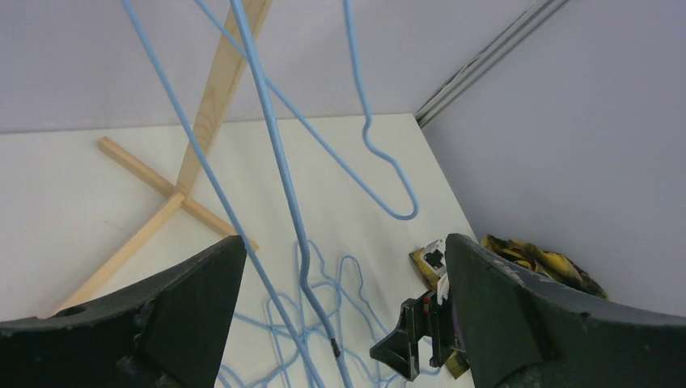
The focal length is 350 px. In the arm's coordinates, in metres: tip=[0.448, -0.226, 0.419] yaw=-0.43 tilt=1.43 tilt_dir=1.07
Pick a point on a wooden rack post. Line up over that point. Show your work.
Wooden rack post: pixel (227, 64)
Going straight down, the gripper lands at: (200, 348)
Offset right in the image ≈ -0.060 m (as if seen from straight overhead; perspective puts the point's pixel right of the landing spot)
Offset up in the image ≈ 0.190 m
Image right, in the arm's axes = (cos(yaw), sin(yaw)) = (cos(-0.43), sin(-0.43)) = (0.909, -0.417)
Image up, in the arm's axes = (-sin(yaw), cos(yaw)) = (0.417, 0.909)
Move = offset right * image right + offset up * image up = -0.060 * (0.909, -0.417) + 0.190 * (0.417, 0.909) = (0.025, 0.198) m
New position = tip + move = (0.448, -0.226) + (0.025, 0.198) = (0.473, -0.028) m
Distance to move = sqrt(0.025^2 + 0.198^2) = 0.200 m
Already lined up (within 0.02 m)? 0.200 >= 0.02, so no
